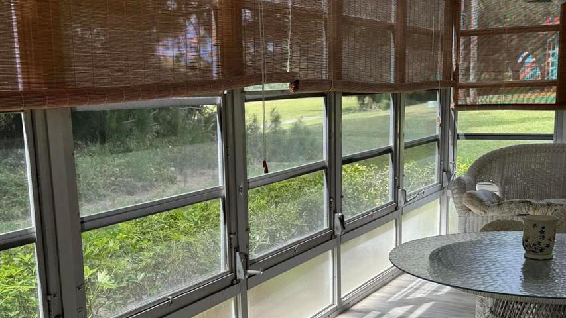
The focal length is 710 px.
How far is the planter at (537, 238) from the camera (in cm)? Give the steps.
Edge pixels: (540, 215), (540, 260)
True span ≈ 14.5 cm
Span in the image = 260 - 215 = 45 px
Distance = focal length · true span / span in the image = 710 · 14.5 / 45 = 228.8 cm
